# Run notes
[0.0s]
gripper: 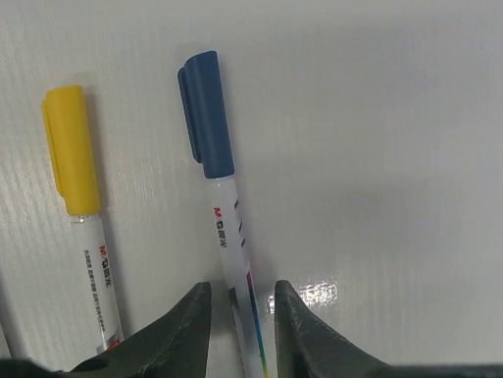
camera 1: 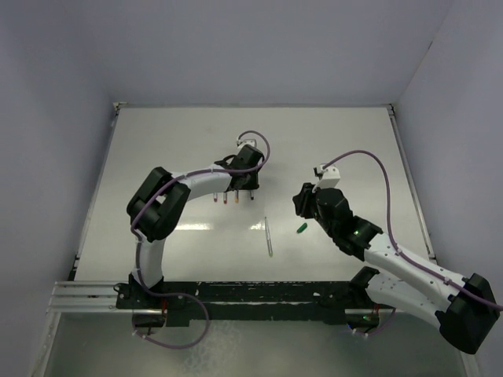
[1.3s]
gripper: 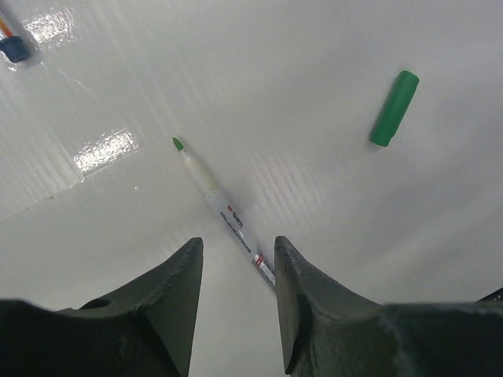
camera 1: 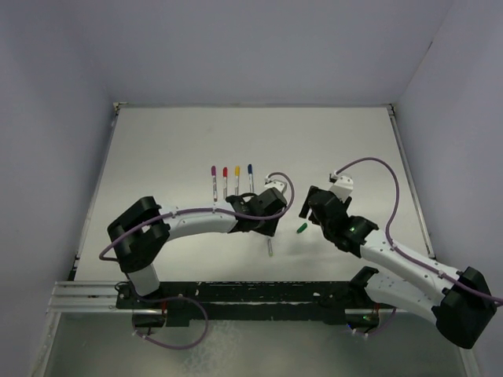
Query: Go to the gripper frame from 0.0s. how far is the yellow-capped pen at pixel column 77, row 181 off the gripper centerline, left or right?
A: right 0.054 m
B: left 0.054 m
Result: B
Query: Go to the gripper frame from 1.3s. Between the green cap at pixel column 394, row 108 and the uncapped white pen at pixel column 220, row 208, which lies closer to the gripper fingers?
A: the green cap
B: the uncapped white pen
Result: B
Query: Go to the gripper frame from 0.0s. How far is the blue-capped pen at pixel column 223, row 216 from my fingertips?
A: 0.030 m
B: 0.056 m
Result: A
